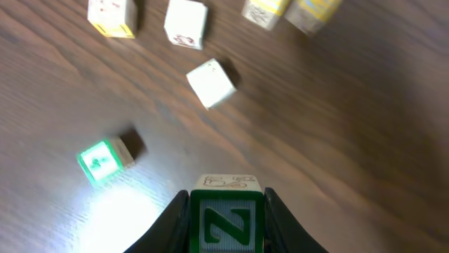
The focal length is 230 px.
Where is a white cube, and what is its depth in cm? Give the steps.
Position in the image: (211, 83)
Opposite edges: (199, 66), (221, 99)
Apparent size = √((221 - 199)² + (99 - 66)²) = 40 px
True size ≈ 3.5 cm
Depth = focal length · true size / apparent size = 230 · 3.5 / 40 = 20.1 cm
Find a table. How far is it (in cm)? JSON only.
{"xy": [365, 140], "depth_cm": 23.6}
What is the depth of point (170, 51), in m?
0.226
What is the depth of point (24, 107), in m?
0.214
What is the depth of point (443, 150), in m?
0.242
